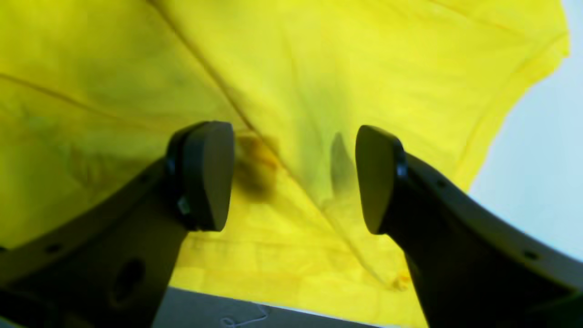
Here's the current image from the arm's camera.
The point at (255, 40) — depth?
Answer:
About 13.3 cm.
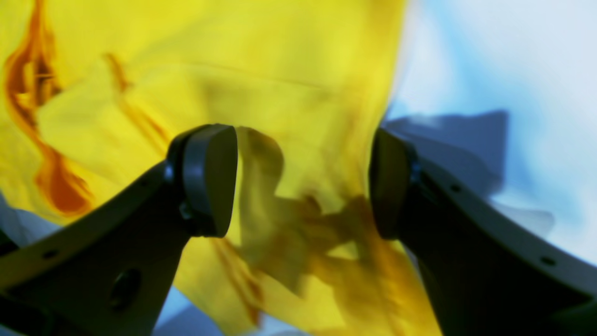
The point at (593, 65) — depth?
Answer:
About 7.5 cm.
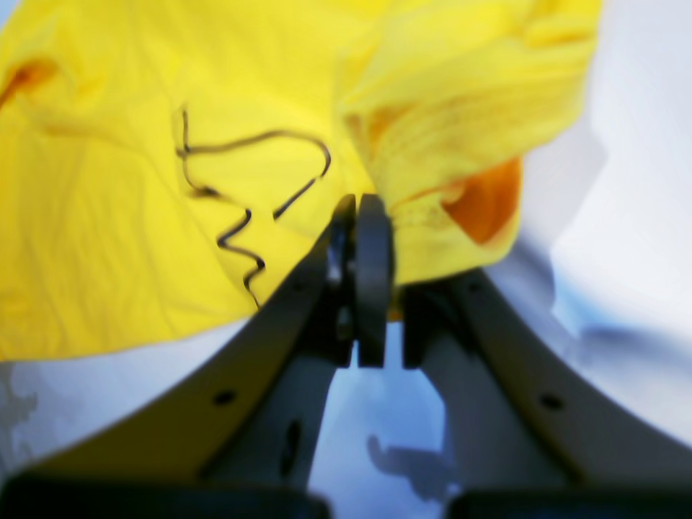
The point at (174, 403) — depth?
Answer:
About 6.0 cm.
